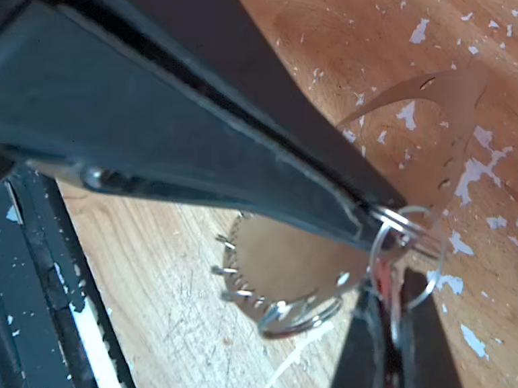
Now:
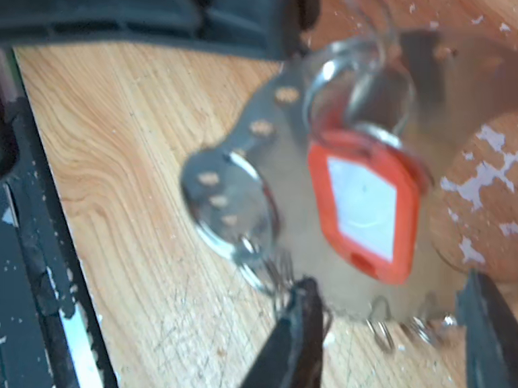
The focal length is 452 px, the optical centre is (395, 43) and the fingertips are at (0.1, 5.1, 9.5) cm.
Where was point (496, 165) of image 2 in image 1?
[484, 161]
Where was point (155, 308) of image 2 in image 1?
[162, 301]
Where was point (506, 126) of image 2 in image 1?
[494, 124]
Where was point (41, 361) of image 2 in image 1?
[55, 352]
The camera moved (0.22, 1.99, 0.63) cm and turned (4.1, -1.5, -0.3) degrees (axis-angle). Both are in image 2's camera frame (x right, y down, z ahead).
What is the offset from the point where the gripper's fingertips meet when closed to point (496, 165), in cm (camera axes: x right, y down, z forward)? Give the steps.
Match in image 1: (484, 161)
Lens distortion: small
Corrected for the turn = (484, 161) rotated by (-4.1, 1.5, 0.3) degrees = (498, 198)
Shift in y = 198 - 165 = 33 px
Pixels from centre = 198 - 43 = 155 px
Depth = (focal length × move down - pixels from centre × move ahead) / shift = (452 × 1.99 - 155 × 0.63) / 33 = (899.48 - 97.65) / 33 = 801.83 / 33 = 24.3 cm
Right of the camera ≈ 5.4 cm
Down from the camera ≈ 6.1 cm
Offset = (right, down, depth) - fingertips = (5.4, 6.1, 24.3) - (0.1, 5.1, 9.5) = (5.3, 1.0, 14.8) cm
Would closing now pinch that exact spot? no
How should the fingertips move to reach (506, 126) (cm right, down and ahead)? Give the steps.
Match in image 1: (494, 124)
Lens distortion: small
Corrected for the turn = (494, 124) rotated by (-4.1, 1.5, 0.3) degrees = (508, 159)
Shift in y = 159 - 126 = 33 px
Pixels from centre = 159 - 43 = 116 px
Depth = (focal length × move down - pixels from centre × move ahead) / shift = (452 × 1.99 - 116 × 0.63) / 33 = (899.48 - 73.08) / 33 = 826.4 / 33 = 25.0 cm
Right of the camera ≈ 6.1 cm
Down from the camera ≈ 4.3 cm
Offset = (right, down, depth) - fingertips = (6.1, 4.3, 25.0) - (0.1, 5.1, 9.5) = (6.0, -0.8, 15.5) cm
Would closing now pinch that exact spot? no
